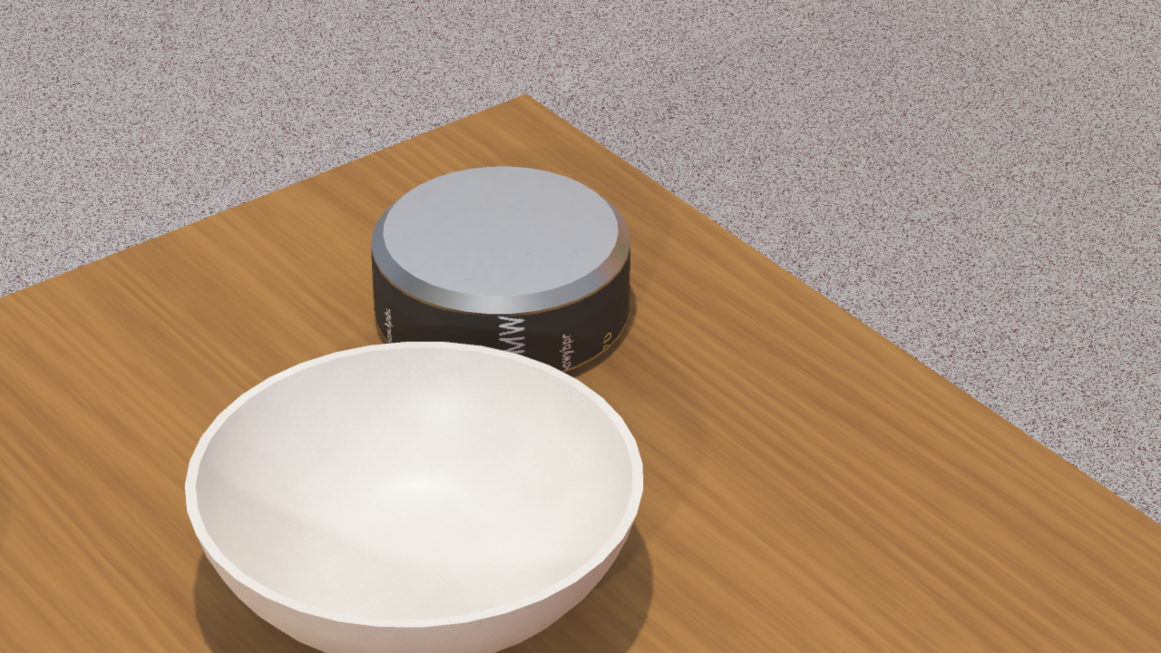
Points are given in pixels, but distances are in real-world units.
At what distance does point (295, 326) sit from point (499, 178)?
8.5 centimetres

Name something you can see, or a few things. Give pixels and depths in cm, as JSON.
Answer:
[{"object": "can", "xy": [503, 266], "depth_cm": 90.8}]

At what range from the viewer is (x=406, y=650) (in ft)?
2.512

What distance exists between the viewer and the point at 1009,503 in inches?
34.08

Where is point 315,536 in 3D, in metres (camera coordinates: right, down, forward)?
(-0.079, 0.063, 0.843)

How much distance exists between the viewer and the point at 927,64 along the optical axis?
230.6 cm

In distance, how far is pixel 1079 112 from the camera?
2245mm

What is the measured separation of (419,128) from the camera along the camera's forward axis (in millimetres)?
2222

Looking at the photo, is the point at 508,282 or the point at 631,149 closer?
the point at 508,282

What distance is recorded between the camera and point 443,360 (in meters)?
0.861

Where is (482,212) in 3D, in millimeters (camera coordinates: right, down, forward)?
(-32, -38, 933)

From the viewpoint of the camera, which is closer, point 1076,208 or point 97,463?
point 97,463

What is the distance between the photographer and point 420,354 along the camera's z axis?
86.0 cm

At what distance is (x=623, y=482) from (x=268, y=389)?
0.111 meters

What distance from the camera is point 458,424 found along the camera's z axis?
2.832 feet

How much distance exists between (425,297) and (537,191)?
67mm

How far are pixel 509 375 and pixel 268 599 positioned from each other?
126 mm
